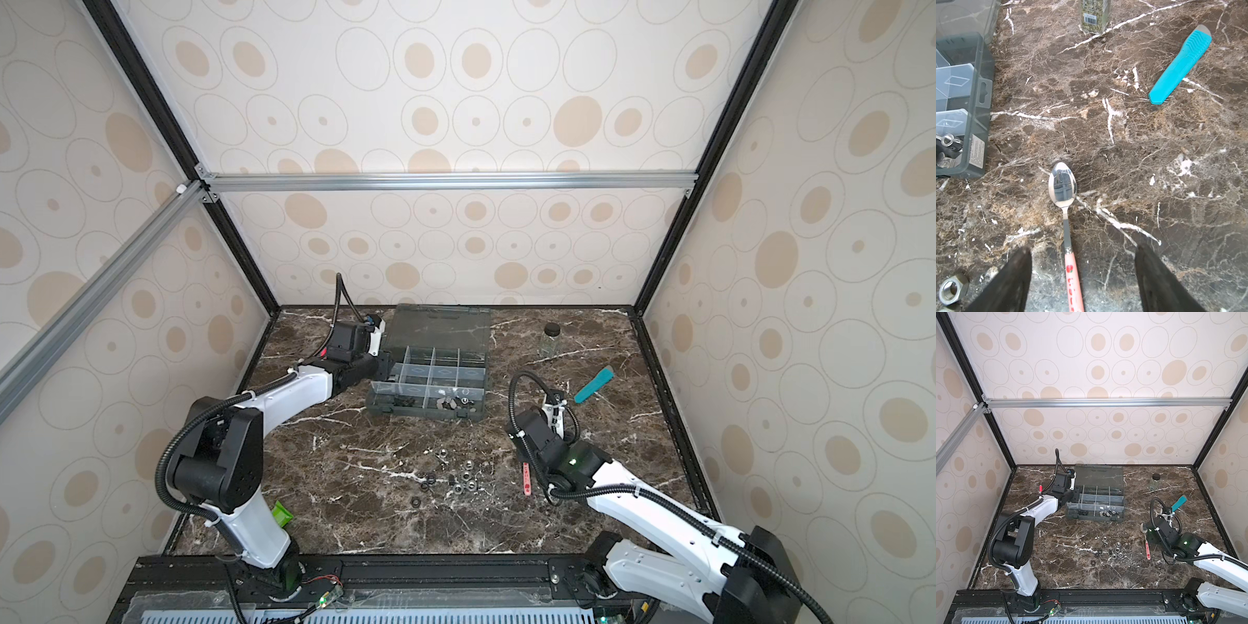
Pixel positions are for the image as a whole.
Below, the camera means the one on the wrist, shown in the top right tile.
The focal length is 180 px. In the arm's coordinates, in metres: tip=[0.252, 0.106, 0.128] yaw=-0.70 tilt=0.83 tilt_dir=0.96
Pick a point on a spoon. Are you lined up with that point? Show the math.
Spoon: pixel (1062, 186)
Going straight down, the gripper lands at: (1092, 237)
Offset right in the picture ≈ -0.032 m
Offset up in the picture ≈ 0.052 m
Picture right, in the arm's axes = (cos(yaw), sin(yaw)) = (cos(-0.70), sin(-0.70)) = (0.765, -0.644)
Picture up, in the arm's axes = (-sin(yaw), cos(yaw)) = (0.644, 0.765)
Move = offset right × picture right + offset up × picture up = -0.032 × (0.765, -0.644) + 0.052 × (0.644, 0.765) = (0.009, 0.060) m
New position = tip + move = (0.252, 0.106) + (0.009, 0.060) = (0.261, 0.166) m
Distance to move = √(0.009² + 0.060²) = 0.061 m
Lined up (within 0.02 m)? 0.061 ≥ 0.02, so no
